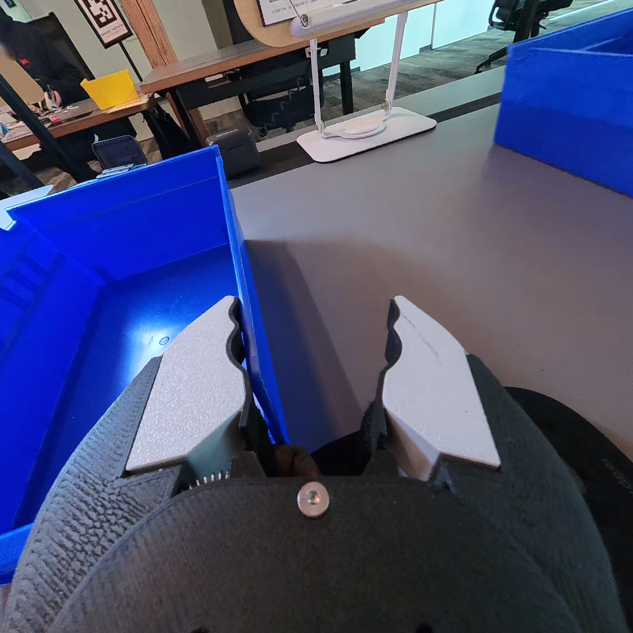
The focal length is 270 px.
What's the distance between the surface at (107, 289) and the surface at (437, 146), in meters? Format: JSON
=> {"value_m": 0.504}
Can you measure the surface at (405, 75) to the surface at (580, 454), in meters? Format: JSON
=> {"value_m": 4.518}
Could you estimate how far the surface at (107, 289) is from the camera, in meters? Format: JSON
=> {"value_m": 0.323}
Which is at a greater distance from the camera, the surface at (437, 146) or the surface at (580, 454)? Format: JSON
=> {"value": "surface at (437, 146)"}
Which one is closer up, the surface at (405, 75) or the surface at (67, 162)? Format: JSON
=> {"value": "surface at (67, 162)"}
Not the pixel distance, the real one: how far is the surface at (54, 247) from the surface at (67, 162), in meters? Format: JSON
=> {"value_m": 1.255}
